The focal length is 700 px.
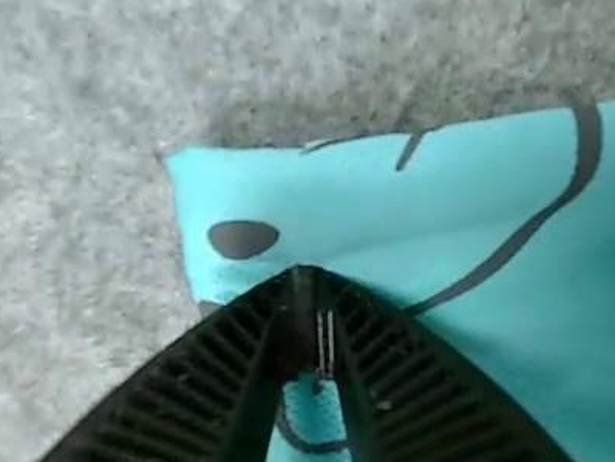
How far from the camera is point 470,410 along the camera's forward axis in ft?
0.32

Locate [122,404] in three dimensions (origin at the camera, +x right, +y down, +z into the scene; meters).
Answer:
(-0.024, 0.023, 0.097)

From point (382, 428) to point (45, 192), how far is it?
0.216ft

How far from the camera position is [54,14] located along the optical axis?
4.21 inches

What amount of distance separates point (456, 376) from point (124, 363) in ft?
0.20

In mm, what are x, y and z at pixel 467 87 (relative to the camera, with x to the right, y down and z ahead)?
(25, -23, 109)

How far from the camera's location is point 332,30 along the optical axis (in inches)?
4.20

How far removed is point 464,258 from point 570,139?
0.03 m

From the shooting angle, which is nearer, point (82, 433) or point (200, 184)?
point (82, 433)

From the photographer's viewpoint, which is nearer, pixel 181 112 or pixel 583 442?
pixel 181 112

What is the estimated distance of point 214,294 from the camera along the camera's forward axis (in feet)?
0.39

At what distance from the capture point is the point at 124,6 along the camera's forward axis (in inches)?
4.18

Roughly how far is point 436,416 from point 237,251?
4.2cm

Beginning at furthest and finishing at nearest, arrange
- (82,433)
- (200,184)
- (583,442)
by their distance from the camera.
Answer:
(583,442), (200,184), (82,433)

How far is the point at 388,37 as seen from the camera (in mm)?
107

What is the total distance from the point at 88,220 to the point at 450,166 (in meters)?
0.06

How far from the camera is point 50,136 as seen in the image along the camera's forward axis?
114mm

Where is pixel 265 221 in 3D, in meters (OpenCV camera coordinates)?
(-0.007, -0.002, 0.115)

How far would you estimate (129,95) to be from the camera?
0.365 feet

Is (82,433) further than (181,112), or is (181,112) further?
(181,112)

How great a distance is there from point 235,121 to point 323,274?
30mm

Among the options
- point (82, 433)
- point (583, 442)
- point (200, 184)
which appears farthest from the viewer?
point (583, 442)

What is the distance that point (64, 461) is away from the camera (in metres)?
0.09
